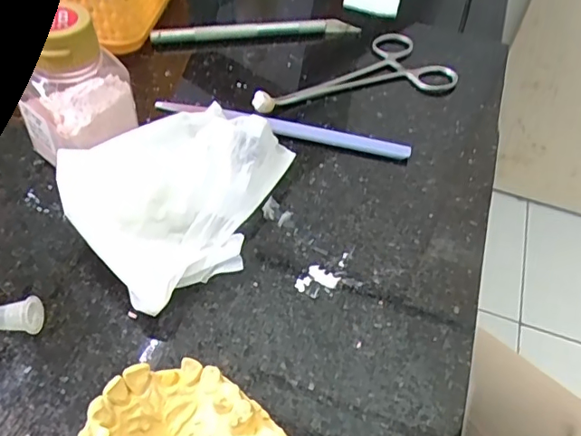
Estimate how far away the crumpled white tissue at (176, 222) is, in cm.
23.2
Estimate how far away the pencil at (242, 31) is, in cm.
34.1
